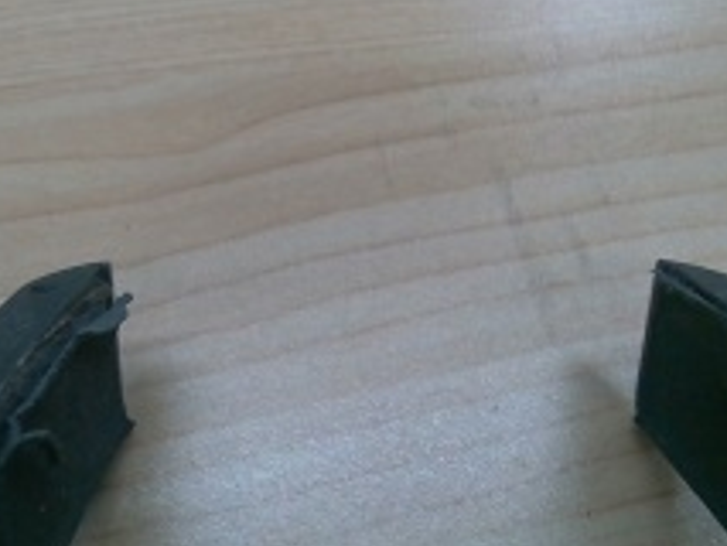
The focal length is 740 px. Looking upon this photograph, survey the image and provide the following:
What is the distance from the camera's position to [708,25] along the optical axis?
0.153 meters

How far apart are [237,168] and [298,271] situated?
2.3cm

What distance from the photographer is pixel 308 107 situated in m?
0.138

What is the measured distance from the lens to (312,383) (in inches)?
4.51

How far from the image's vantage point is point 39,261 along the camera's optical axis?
0.396 feet

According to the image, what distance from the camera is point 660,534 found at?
109mm

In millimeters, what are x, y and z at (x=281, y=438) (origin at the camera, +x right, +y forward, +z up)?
(-12, 111, -25)

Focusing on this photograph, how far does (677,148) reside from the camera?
139 millimetres

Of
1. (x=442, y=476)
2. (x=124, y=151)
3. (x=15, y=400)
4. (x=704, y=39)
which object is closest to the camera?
(x=15, y=400)

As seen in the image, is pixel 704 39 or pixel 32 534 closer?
pixel 32 534

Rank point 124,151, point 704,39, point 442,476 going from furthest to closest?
point 704,39 → point 124,151 → point 442,476

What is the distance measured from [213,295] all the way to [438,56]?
0.215 feet

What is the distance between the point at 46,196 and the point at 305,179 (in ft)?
0.150

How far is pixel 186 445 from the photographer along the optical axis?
0.109 meters

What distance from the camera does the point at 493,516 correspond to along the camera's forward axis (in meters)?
0.108

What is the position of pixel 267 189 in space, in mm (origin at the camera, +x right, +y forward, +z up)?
(-17, 130, 15)

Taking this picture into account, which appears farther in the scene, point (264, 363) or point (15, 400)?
point (264, 363)

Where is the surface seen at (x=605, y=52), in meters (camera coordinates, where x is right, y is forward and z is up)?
(0.047, 0.148, 0.043)

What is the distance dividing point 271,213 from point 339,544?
0.181 feet

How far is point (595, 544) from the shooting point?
0.352ft
